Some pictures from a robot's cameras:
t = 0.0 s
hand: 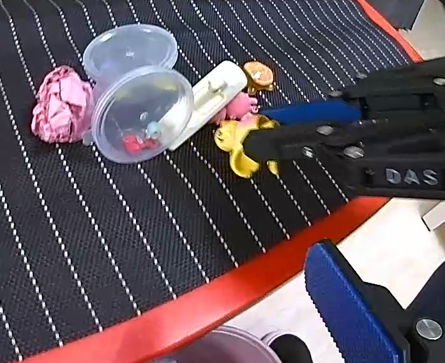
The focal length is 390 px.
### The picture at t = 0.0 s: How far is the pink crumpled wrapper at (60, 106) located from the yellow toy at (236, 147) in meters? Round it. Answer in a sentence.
The pink crumpled wrapper at (60, 106) and the yellow toy at (236, 147) sit about 0.10 meters from each other.

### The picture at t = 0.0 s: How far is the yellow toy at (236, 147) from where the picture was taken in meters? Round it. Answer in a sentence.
Looking through the camera, the yellow toy at (236, 147) is about 0.21 meters away.

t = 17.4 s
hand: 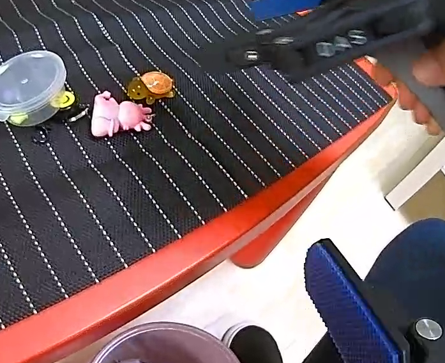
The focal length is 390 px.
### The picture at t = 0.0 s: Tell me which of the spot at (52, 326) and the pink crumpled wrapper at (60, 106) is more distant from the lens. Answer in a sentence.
Of the two, the spot at (52, 326) and the pink crumpled wrapper at (60, 106), the farther is the pink crumpled wrapper at (60, 106).

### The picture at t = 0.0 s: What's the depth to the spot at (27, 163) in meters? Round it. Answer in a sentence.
The spot at (27, 163) sits 0.20 meters from the camera.

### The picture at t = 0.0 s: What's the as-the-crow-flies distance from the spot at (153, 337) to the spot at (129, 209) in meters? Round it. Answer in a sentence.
In the real scene, the spot at (153, 337) and the spot at (129, 209) are separated by 0.07 meters, point to point.

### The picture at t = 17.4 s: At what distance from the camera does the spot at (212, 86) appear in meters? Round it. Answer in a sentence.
The estimated depth of the spot at (212, 86) from the camera is 0.34 meters.

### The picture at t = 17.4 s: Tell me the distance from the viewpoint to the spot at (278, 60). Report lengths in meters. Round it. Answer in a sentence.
The estimated depth of the spot at (278, 60) from the camera is 0.16 meters.

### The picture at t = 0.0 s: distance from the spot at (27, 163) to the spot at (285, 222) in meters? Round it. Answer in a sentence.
Between the spot at (27, 163) and the spot at (285, 222), the distance is 0.15 meters.

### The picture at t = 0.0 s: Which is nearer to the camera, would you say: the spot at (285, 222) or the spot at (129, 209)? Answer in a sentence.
Of the spot at (129, 209) and the spot at (285, 222), the one nearer the lens is the spot at (129, 209).

